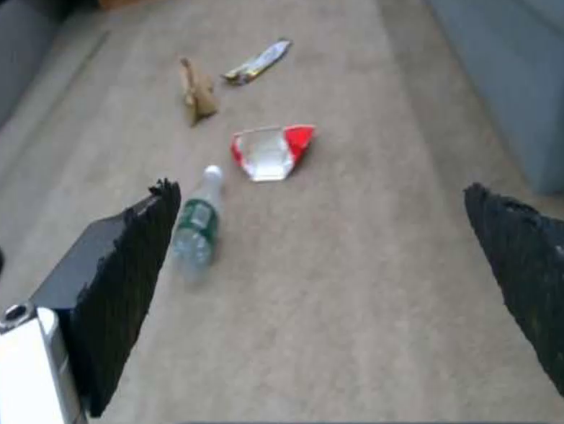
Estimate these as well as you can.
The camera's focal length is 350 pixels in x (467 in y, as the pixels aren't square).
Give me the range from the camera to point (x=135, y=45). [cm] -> around 118.9 cm
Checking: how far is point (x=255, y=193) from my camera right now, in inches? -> around 24.9 in
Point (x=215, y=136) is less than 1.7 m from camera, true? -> yes
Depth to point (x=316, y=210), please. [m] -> around 0.577 m
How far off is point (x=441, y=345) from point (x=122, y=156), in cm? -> around 71.0 cm
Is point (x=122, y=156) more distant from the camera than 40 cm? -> yes
